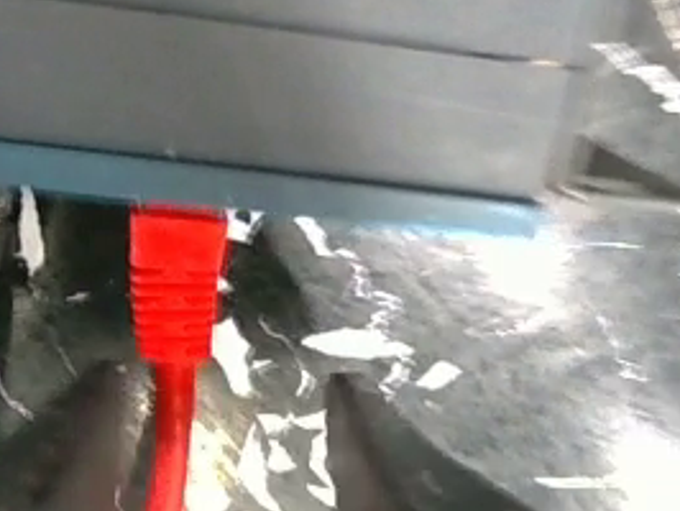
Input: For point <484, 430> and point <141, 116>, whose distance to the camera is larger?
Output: Point <484, 430>.
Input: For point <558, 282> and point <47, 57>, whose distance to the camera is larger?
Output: Point <558, 282>.
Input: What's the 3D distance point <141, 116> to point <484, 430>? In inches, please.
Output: 3.7 inches.
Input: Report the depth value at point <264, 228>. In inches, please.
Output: 6.2 inches.
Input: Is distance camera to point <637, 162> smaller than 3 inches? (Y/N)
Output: N.
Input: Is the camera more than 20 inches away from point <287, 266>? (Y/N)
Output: N.
